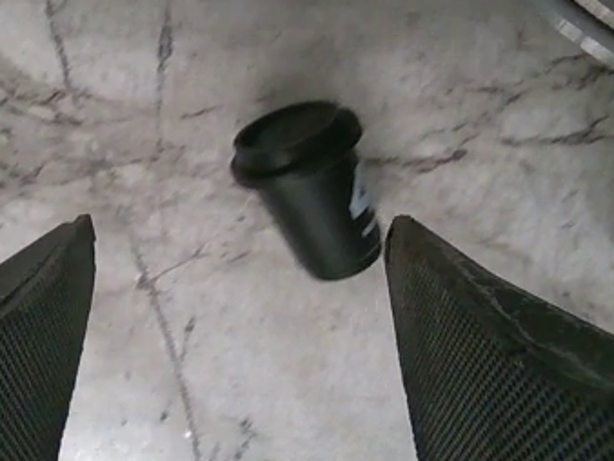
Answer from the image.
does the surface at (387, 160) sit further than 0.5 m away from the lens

no

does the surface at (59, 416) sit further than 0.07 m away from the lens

yes

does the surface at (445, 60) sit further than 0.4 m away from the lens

no

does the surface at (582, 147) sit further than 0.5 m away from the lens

no

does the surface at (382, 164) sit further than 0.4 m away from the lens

no

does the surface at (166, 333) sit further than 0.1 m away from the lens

yes

